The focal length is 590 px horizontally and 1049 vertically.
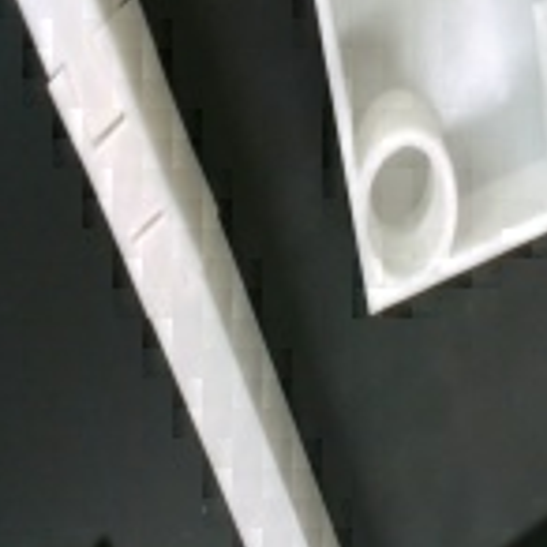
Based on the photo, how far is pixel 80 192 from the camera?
0.741 ft

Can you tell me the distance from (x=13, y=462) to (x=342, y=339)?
13.9 cm

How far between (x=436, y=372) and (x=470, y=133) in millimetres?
57

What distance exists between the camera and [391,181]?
0.21 m

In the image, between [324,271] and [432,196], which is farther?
[324,271]

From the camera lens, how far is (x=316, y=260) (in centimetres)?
22.4

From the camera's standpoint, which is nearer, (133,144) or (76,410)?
(133,144)

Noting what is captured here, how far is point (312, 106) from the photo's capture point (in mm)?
211

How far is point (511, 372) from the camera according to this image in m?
0.23

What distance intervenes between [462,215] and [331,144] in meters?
0.05

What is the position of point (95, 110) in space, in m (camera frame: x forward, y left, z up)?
(0.187, 0.054, 0.028)

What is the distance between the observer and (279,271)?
0.23 m

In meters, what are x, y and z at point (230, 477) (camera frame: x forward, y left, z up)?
(0.213, 0.015, -0.041)

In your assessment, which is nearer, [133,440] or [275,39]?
[275,39]

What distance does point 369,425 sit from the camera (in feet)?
0.79

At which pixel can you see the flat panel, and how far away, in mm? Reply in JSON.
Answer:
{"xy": [466, 58], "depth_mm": 200}

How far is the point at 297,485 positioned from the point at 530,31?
124mm

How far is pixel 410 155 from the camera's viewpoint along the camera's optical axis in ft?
0.68
